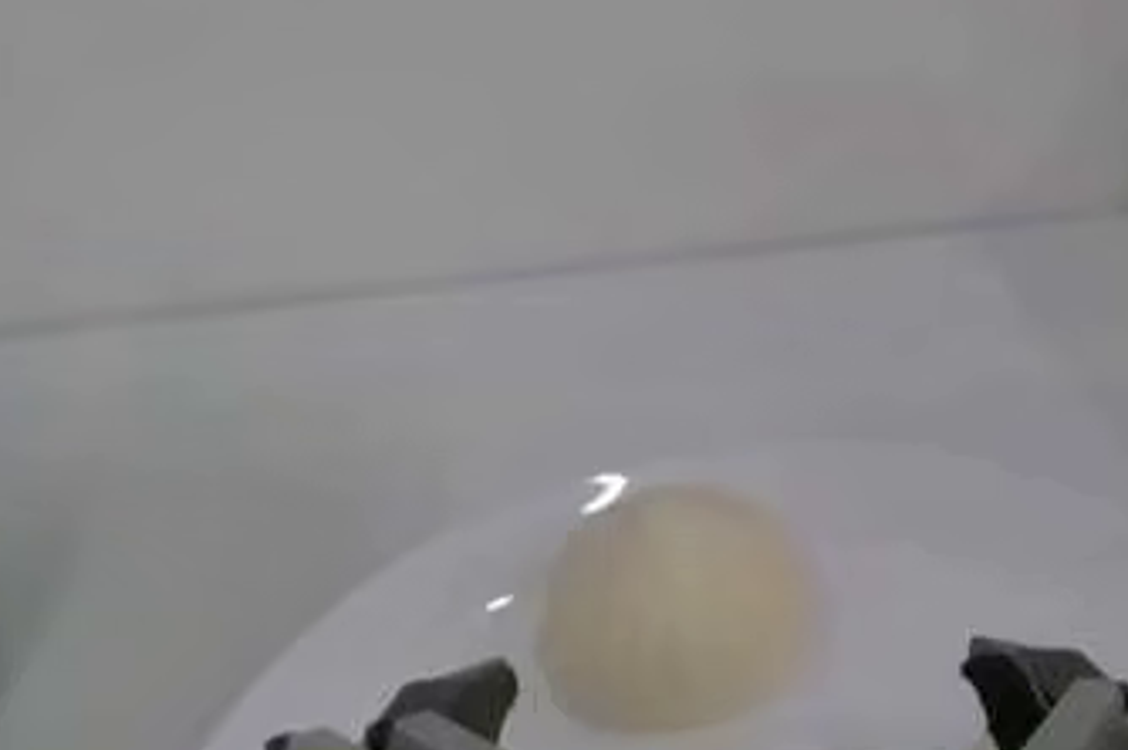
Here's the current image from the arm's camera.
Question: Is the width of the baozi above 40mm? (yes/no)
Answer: Yes.

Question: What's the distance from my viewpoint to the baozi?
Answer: 341mm.

